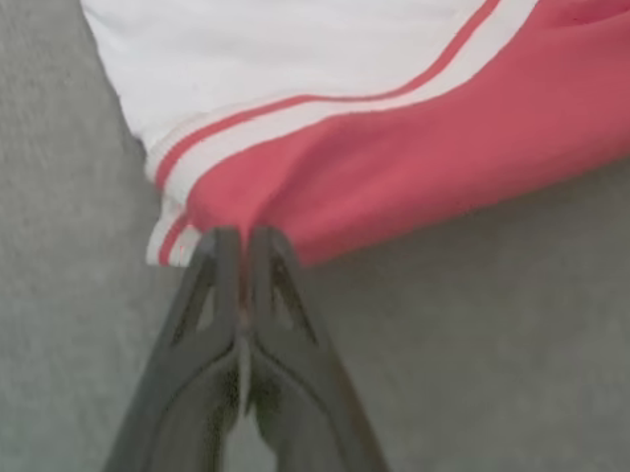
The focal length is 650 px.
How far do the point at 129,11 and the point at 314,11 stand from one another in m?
0.056

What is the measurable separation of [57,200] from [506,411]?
0.405 ft

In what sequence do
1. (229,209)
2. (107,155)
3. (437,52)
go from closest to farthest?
(229,209)
(107,155)
(437,52)

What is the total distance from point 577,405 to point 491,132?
0.074 m

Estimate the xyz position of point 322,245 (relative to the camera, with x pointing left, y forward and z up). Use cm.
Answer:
(-0.1, 13.6, -0.2)

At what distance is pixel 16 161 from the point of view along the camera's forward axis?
0.515 ft

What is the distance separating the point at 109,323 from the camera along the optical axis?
14.5 centimetres

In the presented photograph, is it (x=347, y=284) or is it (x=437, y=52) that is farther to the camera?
(x=437, y=52)

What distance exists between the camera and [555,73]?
0.650 feet

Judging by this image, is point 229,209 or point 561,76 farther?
point 561,76

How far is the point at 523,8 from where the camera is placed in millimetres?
209

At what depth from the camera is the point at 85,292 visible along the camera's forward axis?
14.6 cm

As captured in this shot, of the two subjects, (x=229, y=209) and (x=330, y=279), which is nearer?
(x=229, y=209)

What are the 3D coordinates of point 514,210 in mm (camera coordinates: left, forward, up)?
(-58, 197, 8)

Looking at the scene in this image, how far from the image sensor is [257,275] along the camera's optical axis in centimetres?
9.0

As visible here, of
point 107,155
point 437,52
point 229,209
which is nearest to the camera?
point 229,209

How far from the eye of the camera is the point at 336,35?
0.618 feet

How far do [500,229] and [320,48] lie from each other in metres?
0.074

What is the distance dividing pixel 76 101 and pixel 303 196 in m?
0.078

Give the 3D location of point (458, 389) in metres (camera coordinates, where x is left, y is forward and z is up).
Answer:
(-0.035, 0.166, -0.038)

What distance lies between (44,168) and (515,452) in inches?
5.38

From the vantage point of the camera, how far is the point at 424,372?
6.49 inches

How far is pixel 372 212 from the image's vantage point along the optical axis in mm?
143
